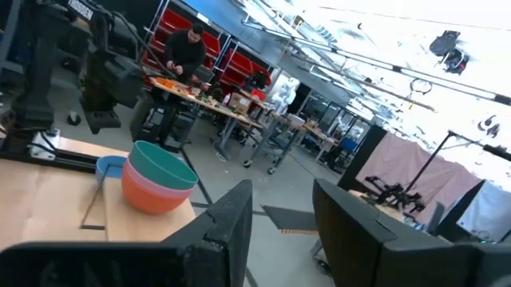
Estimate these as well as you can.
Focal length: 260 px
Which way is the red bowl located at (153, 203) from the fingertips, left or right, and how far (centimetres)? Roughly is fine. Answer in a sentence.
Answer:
The arm's lateral step to align the jaws with the red bowl located at (153, 203) is 20 cm left.
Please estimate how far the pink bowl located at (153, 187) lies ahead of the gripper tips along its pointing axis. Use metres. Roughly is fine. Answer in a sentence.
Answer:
Counting only the direction the gripper points, the pink bowl located at (153, 187) is ahead of the jaw tips by 0.31 m.
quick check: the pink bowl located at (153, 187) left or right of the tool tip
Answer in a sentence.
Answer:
In this image, the pink bowl located at (153, 187) sits on the gripper's left.
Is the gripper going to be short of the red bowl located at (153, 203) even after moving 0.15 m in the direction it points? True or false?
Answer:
true
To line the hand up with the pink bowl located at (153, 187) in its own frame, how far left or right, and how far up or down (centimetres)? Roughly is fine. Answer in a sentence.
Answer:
To center the pink bowl located at (153, 187) on the tool axis, the gripper moves 20 cm left and 18 cm down.
